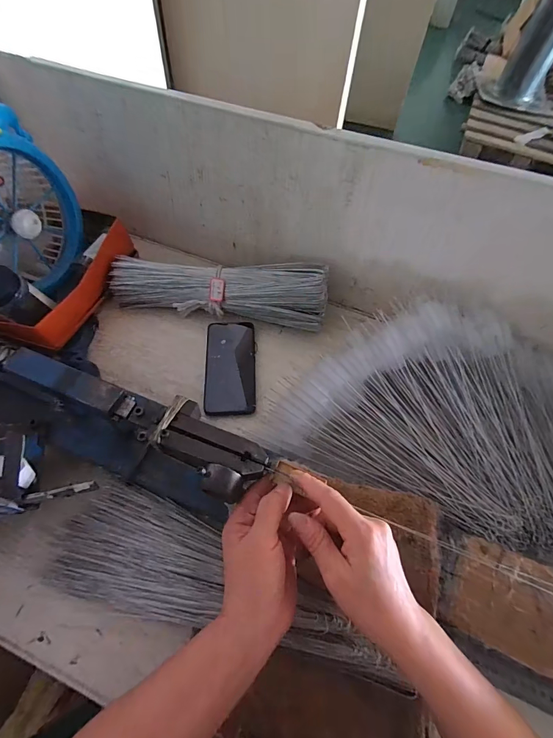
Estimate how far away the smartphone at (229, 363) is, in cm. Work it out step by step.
Edge pixels: (228, 322), (228, 416)
Actual size across the line of sight ≈ 15.0 cm
Size in the image = 416 - 322 = 94 px
Focal length ≈ 350 px
Depth = focal length * actual size / size in the image = 350 * 15.0 / 94 = 55.9 cm
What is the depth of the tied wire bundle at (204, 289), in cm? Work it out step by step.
Edge pixels: (108, 278), (327, 300)
Actual size across the line of sight ≈ 36.3 cm
Size in the image = sqrt((327 - 108)^2 + (300 - 278)^2) = 220 px
Depth = focal length * actual size / size in the image = 350 * 36.3 / 220 = 57.7 cm
